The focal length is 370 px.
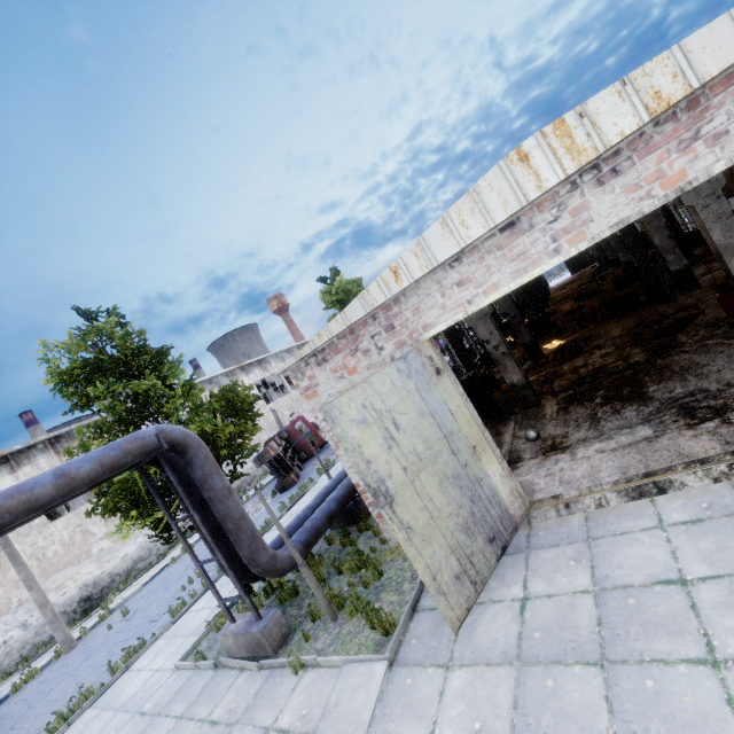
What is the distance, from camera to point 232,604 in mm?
10781

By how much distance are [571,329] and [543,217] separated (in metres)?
15.7

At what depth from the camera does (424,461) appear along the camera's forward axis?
19.8ft

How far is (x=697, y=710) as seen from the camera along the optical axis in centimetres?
329

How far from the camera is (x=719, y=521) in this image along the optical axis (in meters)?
4.86

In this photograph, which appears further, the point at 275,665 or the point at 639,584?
the point at 275,665

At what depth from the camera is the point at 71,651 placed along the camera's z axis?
15500 millimetres

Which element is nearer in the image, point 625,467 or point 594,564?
point 594,564

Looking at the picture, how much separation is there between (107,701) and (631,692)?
492 inches

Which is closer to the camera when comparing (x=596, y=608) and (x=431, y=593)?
(x=596, y=608)

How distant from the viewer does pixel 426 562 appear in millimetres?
5434

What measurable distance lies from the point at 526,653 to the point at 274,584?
7.70 m

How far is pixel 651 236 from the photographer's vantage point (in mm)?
14070

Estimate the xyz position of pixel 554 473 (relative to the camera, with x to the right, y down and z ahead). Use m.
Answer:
(4.00, 2.26, 7.83)

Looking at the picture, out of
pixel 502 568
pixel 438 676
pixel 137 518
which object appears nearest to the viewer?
pixel 438 676

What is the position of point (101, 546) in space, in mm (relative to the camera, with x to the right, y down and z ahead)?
(-15633, 10568, 21609)

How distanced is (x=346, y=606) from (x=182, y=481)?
468cm

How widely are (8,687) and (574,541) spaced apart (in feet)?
78.2

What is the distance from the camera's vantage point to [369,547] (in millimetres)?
9094

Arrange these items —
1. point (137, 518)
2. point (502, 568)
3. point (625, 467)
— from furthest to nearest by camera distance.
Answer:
point (137, 518), point (625, 467), point (502, 568)

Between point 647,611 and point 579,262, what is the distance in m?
50.5

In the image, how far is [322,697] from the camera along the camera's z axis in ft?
19.0

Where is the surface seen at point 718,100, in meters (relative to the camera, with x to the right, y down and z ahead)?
(4.37, -3.31, 4.56)
